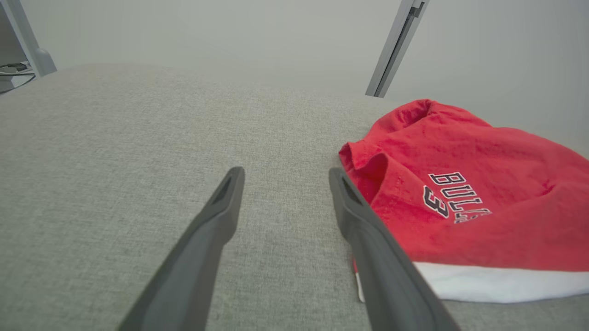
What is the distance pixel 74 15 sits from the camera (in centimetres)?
54.6

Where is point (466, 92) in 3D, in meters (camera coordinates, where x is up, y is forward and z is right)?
(0.200, 0.665, 0.513)

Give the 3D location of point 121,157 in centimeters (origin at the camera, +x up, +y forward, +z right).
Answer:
(0.1, 18.2, -14.2)

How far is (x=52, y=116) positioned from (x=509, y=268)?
411 mm

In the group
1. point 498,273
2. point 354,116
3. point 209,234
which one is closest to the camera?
point 209,234

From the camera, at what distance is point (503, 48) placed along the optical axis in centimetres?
58.5

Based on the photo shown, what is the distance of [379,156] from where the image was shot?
172 mm

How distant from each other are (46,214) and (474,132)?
32.8 centimetres

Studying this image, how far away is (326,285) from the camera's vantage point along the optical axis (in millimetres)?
134

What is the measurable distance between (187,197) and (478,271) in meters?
0.21

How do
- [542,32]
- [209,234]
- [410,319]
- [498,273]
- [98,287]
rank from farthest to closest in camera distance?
[542,32], [498,273], [98,287], [209,234], [410,319]

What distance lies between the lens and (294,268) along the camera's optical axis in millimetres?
138

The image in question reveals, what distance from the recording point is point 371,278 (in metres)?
0.06

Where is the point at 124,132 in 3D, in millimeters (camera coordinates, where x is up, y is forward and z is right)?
(25, 207, -159)

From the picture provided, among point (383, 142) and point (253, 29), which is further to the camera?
point (253, 29)

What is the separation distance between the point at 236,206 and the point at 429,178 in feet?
0.55

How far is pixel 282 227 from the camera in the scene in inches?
6.16

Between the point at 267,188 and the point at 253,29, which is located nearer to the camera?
the point at 267,188

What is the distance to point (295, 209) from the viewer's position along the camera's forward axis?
16.9cm

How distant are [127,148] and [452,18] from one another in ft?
2.41

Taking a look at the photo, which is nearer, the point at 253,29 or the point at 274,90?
the point at 274,90

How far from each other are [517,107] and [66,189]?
1.02 meters

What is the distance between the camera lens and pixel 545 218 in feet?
0.49
